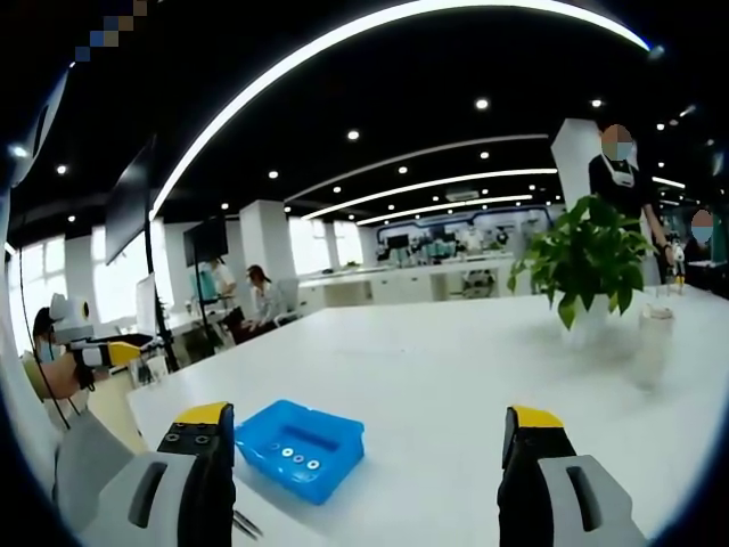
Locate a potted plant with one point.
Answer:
(586, 267)

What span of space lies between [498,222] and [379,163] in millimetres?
2929

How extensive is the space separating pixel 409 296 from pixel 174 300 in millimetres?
3825

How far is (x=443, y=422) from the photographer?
1.041ft

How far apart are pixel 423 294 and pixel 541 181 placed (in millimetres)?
4178

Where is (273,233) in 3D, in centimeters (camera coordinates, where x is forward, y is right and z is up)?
(403.8, -170.3, 109.2)

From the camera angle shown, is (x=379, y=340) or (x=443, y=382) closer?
(x=443, y=382)

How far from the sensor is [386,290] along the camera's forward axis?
294.0cm

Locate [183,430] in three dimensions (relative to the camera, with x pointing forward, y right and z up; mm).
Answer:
(63, -73, -54)

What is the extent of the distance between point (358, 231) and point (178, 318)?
4.10 metres

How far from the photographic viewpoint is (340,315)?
119.4 cm

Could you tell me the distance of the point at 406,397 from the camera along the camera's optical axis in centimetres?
40.9

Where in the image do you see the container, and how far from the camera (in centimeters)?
(301, 447), 29.4 centimeters

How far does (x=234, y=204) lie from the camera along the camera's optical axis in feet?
12.55

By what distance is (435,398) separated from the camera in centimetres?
38.5

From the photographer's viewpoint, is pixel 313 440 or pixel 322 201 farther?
pixel 322 201

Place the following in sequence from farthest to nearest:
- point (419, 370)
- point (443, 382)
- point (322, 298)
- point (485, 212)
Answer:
1. point (485, 212)
2. point (322, 298)
3. point (419, 370)
4. point (443, 382)

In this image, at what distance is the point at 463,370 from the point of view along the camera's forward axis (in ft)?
1.51

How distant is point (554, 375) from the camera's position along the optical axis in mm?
336

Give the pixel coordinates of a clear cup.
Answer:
(652, 331)
